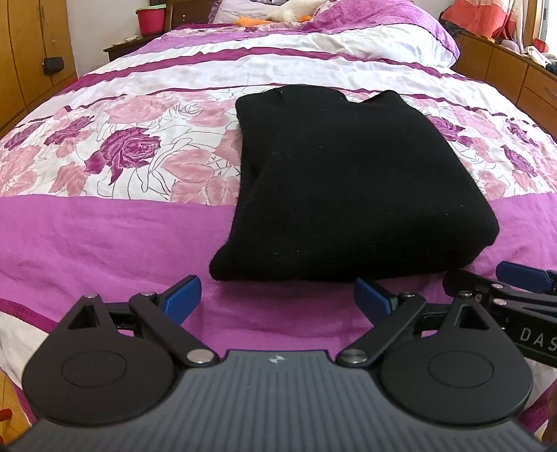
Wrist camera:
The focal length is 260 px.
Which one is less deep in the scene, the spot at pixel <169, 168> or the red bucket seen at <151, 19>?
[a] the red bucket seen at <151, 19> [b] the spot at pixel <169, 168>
b
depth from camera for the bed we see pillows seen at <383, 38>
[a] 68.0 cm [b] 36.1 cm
a
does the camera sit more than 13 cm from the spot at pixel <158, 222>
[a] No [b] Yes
b
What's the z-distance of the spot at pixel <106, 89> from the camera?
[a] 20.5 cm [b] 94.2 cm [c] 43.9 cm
c
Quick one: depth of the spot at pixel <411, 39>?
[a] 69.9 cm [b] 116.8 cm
a
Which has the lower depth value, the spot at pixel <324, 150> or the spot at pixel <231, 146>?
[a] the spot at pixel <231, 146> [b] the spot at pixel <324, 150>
b
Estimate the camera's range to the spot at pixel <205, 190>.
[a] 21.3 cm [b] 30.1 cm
a
